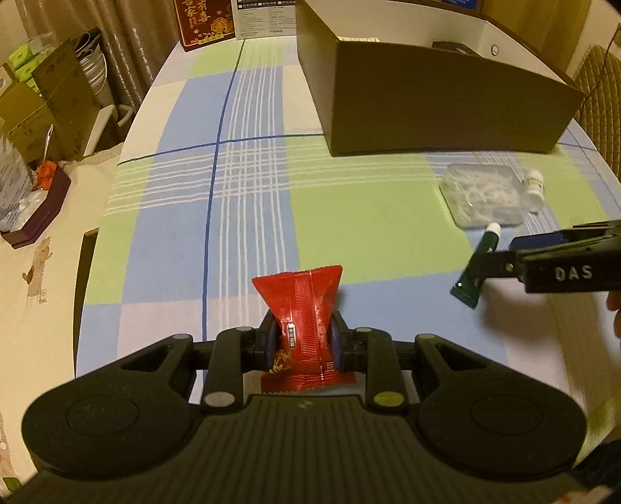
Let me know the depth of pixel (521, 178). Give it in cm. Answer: About 27.5 centimetres.
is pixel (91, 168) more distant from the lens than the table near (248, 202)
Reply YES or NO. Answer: YES.
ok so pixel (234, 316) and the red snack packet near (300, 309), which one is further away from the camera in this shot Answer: Pixel (234, 316).
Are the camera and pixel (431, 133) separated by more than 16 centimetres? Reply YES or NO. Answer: YES.
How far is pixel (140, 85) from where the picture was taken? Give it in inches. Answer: About 49.5 inches.
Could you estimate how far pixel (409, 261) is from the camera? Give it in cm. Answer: About 22.5 centimetres.
